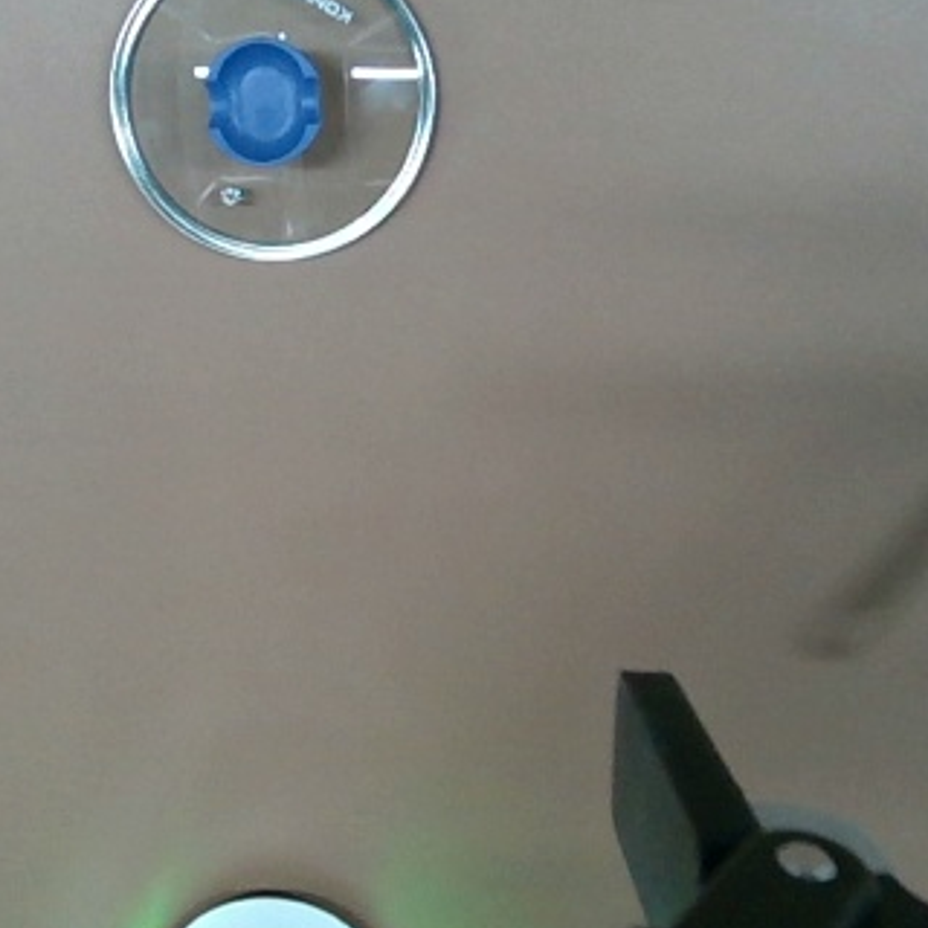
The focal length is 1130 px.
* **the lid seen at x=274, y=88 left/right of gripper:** left
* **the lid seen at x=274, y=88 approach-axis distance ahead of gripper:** 393mm
